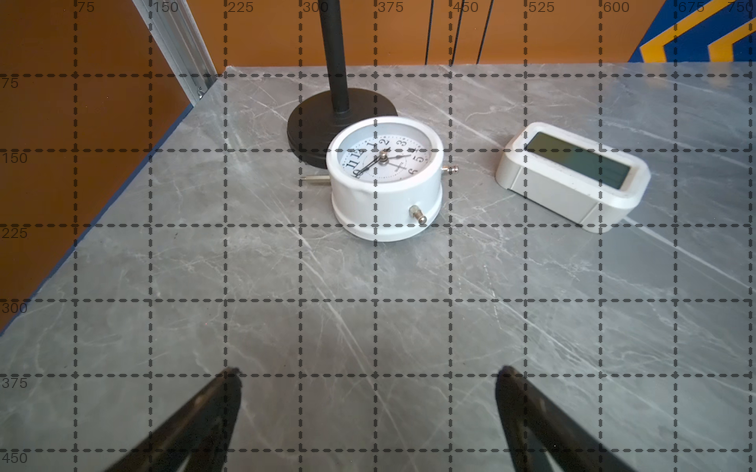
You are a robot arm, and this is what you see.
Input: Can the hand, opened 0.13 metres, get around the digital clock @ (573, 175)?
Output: Yes.
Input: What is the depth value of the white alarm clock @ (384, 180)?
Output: The white alarm clock @ (384, 180) sits 0.176 metres from the camera.
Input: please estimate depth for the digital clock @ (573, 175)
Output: From where the picture was taken, the digital clock @ (573, 175) is about 0.184 metres away.
